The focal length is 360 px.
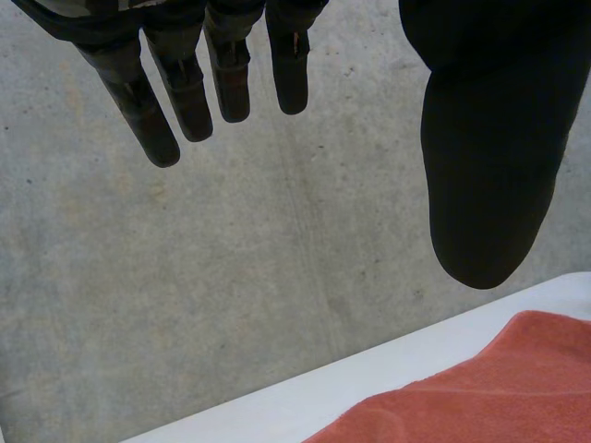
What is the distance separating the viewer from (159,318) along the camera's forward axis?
64.7 centimetres

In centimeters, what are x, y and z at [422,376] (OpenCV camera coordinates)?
(20.1, 24.2, 57.6)

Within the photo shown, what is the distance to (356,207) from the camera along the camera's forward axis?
0.753m

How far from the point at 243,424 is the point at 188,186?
416 millimetres

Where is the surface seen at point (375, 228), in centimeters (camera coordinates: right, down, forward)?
(16.6, 0.8, 76.2)

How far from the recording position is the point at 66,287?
612 mm

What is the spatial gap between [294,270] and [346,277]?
11.2 centimetres

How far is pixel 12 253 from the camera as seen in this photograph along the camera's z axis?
59.4 centimetres

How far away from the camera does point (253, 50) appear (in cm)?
71.2

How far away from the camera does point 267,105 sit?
713mm

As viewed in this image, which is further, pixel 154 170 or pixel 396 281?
pixel 396 281

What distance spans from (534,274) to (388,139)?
0.491 meters

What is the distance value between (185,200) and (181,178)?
4.1 centimetres

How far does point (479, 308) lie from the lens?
805 mm

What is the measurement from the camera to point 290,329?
70.8 centimetres

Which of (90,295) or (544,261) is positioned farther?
(544,261)

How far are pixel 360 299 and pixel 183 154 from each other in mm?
451

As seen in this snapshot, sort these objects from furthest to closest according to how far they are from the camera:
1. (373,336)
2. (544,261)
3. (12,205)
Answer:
(544,261) > (373,336) > (12,205)

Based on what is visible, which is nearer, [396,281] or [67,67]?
[67,67]

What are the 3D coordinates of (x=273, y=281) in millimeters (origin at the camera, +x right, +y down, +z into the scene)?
(-44, 109, 703)

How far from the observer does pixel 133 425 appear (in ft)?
2.063

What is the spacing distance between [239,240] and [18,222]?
1.209 feet

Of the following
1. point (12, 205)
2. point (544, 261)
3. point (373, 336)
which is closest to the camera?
point (12, 205)
